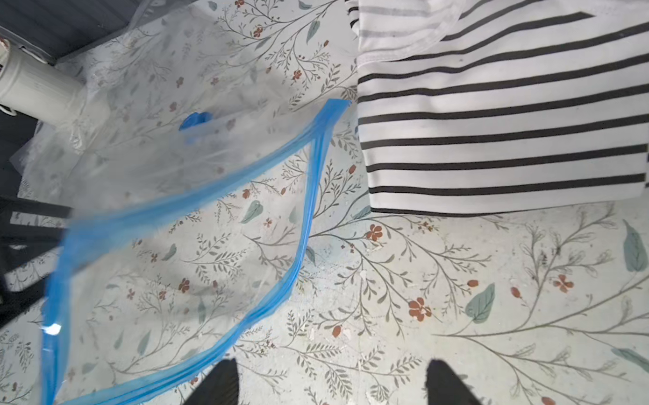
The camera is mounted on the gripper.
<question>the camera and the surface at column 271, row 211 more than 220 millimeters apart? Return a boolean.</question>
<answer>True</answer>
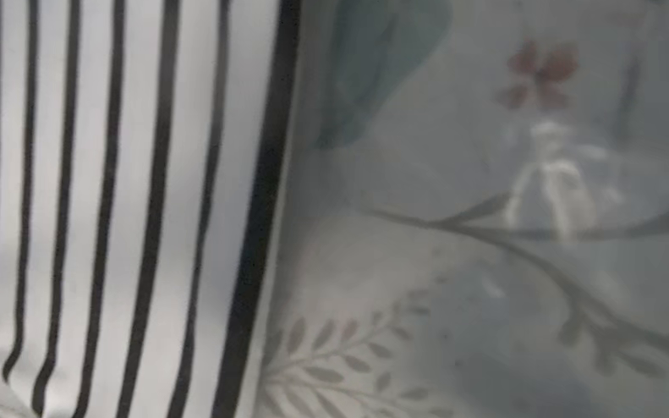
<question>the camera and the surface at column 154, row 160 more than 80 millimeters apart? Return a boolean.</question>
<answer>True</answer>
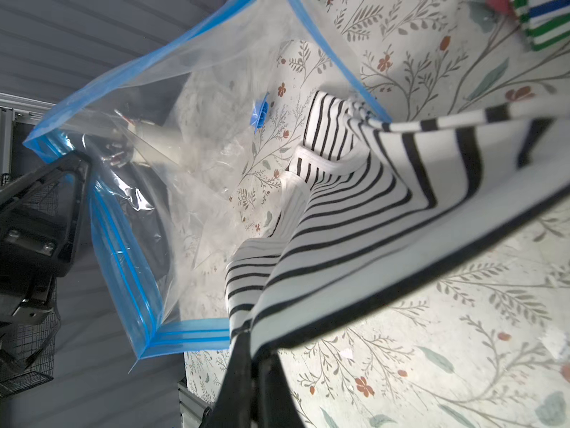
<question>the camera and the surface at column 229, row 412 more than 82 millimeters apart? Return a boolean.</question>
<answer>False</answer>
